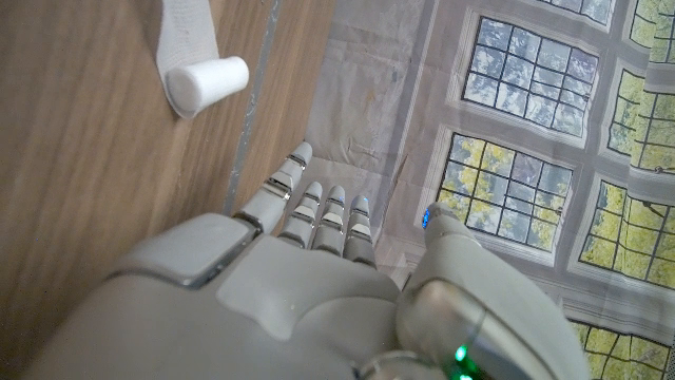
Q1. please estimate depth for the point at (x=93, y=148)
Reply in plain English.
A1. Depth: 3.7 inches.

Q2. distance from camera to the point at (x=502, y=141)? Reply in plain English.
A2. It's about 18.7 inches away.

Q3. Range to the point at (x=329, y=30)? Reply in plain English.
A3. About 19.3 inches.

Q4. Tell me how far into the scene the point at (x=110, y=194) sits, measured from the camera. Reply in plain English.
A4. Its depth is about 4.1 inches.

